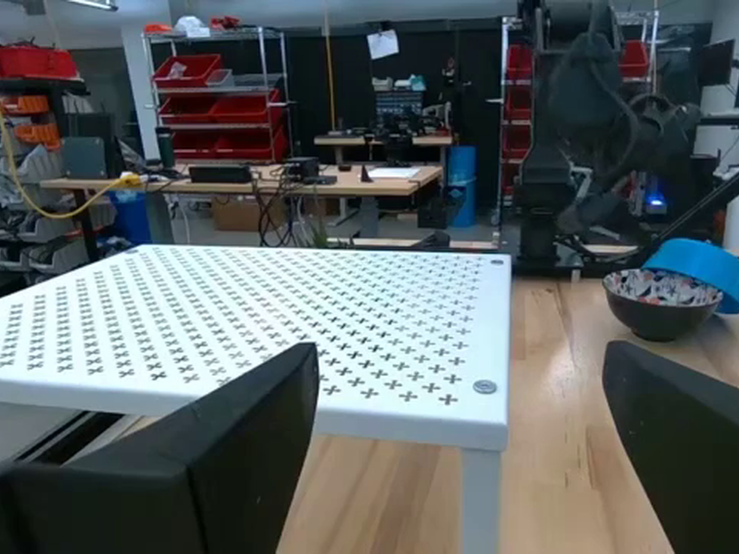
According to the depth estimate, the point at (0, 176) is 9.1 ft from the camera.
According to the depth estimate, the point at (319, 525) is 1.0 ft from the camera.
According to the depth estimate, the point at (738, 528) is 0.2 ft from the camera.
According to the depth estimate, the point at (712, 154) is 12.1 ft from the camera.
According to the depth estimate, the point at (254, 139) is 18.1 ft from the camera.
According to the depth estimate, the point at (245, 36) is 17.9 ft from the camera.
